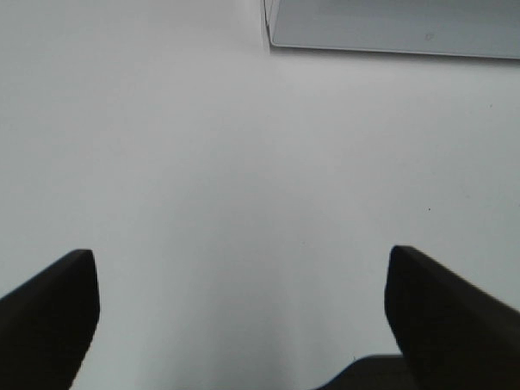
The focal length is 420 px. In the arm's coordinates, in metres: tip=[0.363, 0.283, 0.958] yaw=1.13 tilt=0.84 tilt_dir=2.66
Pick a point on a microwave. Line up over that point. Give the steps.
Microwave: pixel (392, 14)
Spot straight below the gripper: (222, 346)
Offset right in the image ≈ 0.157 m
Offset up in the image ≈ 0.297 m
Image right, in the arm's axes = (cos(yaw), sin(yaw)) = (cos(1.13), sin(1.13)) = (0.427, 0.904)
Image up, in the arm's axes = (-sin(yaw), cos(yaw)) = (-0.904, 0.427)
Move = offset right · image right + offset up · image up = 0.157 · (0.427, 0.904) + 0.297 · (-0.904, 0.427) = (-0.201, 0.269) m
Goal = tip + move = (0.363, 0.283) + (-0.201, 0.269) = (0.162, 0.552) m
Distance to move = √((-0.201)² + 0.269²) = 0.336 m
Lined up already (within 0.02 m)? 0.336 ≥ 0.02, so no
